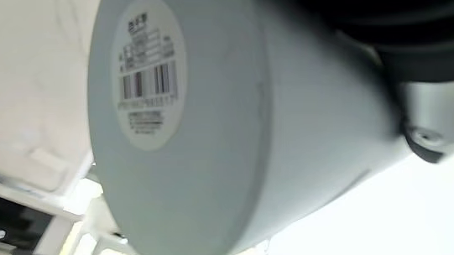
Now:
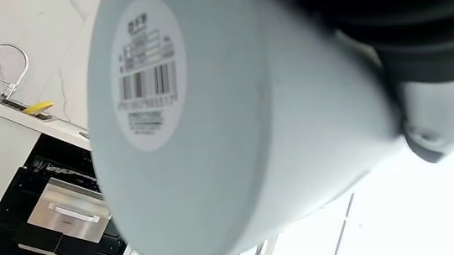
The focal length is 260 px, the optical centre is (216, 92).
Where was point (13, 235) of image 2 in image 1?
out of view
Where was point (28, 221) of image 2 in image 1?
out of view
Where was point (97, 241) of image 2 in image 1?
out of view
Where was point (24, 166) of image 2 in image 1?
out of view
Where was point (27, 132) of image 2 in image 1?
out of view
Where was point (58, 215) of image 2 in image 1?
out of view
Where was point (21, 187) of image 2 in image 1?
out of view
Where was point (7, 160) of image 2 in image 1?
out of view
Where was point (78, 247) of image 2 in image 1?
out of view
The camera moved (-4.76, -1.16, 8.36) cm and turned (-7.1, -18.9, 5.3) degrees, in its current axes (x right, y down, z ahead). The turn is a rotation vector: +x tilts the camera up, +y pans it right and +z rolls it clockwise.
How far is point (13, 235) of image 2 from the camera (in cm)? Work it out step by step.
Match in image 1: out of view, so can't triangulate
Depth ~ 98.8 cm
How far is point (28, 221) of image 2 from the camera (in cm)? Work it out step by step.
Match in image 1: out of view, so can't triangulate
Depth ~ 98.3 cm
